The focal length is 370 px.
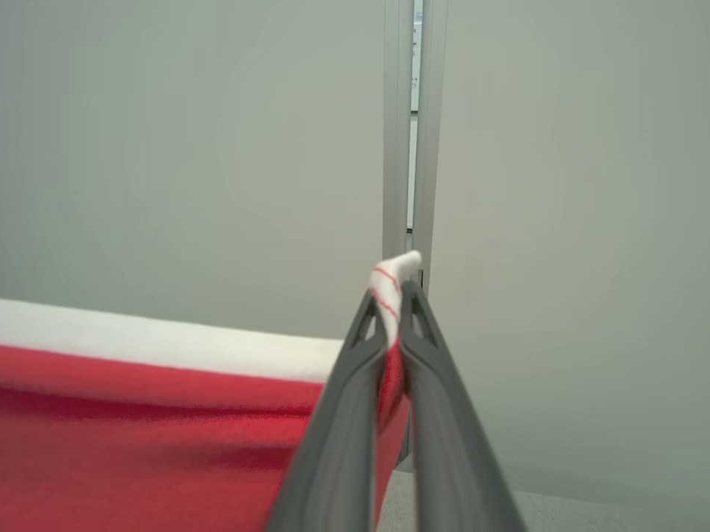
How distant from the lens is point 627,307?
0.423m

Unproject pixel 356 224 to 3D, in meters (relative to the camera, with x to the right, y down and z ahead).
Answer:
(0.003, -0.055, 0.485)

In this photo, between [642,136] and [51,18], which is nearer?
[642,136]

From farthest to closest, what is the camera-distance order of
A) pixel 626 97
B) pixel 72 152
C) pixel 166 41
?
pixel 72 152 → pixel 166 41 → pixel 626 97

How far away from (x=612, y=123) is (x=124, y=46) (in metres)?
0.615

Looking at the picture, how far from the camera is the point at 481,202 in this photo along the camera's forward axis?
430 mm

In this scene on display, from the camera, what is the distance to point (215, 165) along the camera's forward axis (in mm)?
506

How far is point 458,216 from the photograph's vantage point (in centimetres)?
44.4

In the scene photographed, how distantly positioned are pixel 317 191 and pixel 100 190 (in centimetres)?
37.4

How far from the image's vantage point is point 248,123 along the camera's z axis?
473mm

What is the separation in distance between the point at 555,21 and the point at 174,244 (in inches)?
22.86

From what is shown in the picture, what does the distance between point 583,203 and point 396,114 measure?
0.789ft

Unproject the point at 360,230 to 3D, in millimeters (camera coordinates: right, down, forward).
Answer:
(7, -48, 486)

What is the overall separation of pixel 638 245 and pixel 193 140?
0.578m

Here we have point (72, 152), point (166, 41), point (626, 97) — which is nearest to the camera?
point (626, 97)

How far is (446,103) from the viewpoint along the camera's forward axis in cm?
40.6

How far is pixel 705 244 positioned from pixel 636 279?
0.079 meters

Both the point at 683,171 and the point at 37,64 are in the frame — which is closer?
the point at 683,171

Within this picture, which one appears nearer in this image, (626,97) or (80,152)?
(626,97)

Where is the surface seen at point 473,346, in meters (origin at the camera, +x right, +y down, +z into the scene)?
(0.170, 0.117, 0.512)

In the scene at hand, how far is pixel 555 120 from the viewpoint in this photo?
1.246 ft

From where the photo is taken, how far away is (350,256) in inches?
20.04

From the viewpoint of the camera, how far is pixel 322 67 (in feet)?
1.399
